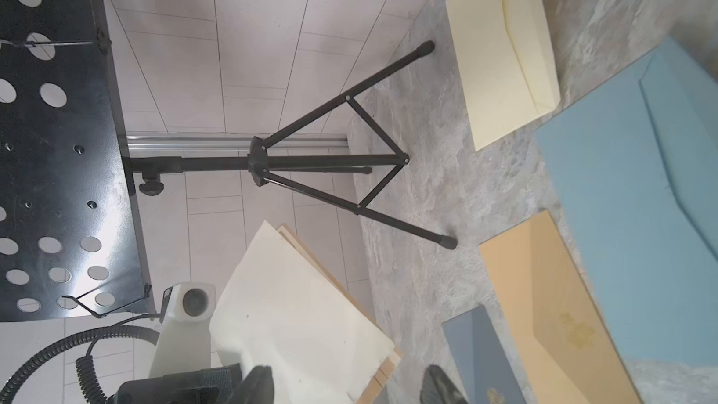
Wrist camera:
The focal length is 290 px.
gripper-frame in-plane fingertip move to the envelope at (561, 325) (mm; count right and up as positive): [233, -159]
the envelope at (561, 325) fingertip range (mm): 331
